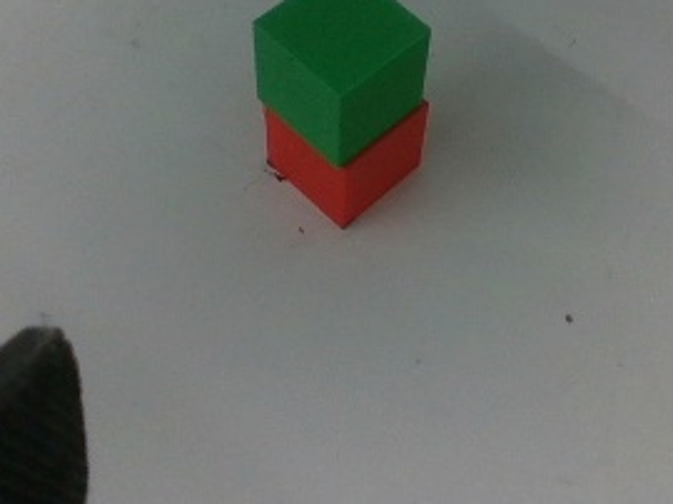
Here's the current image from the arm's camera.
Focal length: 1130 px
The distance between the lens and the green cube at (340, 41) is 43 cm.
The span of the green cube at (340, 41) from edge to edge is 7 cm.
